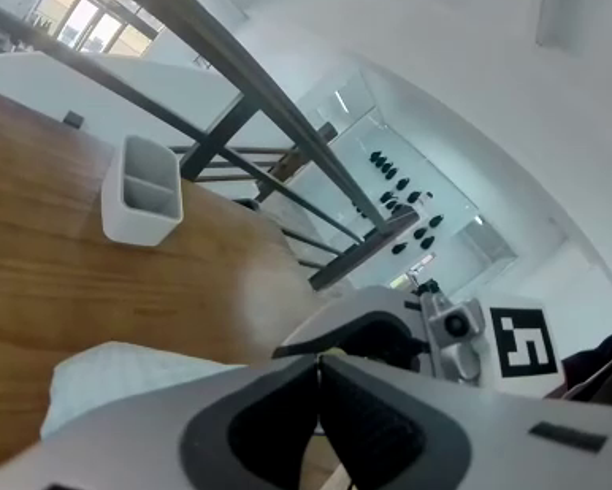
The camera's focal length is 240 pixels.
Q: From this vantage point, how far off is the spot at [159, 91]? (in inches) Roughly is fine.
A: ~59 in
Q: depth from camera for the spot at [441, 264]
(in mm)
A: ~5130 mm
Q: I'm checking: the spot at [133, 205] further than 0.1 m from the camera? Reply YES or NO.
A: YES
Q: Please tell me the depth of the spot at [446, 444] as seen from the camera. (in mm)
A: ~50 mm
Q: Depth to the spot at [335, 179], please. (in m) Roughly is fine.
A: ~1.00 m
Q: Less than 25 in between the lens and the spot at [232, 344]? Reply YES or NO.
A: YES
